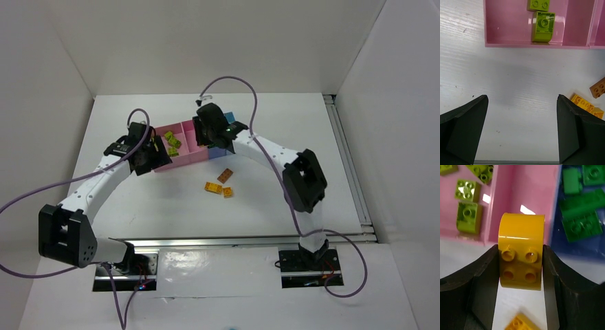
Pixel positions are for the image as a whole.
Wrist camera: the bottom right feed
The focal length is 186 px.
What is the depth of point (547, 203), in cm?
27.9
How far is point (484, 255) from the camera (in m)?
0.116
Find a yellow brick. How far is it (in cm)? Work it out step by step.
Location: (520, 233)
Opposite edges: (518, 288), (522, 213)
Apparent size = sqrt((522 - 518)^2 + (288 - 213)^2) = 75 px
True size ≈ 5.7 cm
Distance from the camera = focal length * true size / apparent size = 186 * 5.7 / 75 = 14.1 cm
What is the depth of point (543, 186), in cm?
27.9
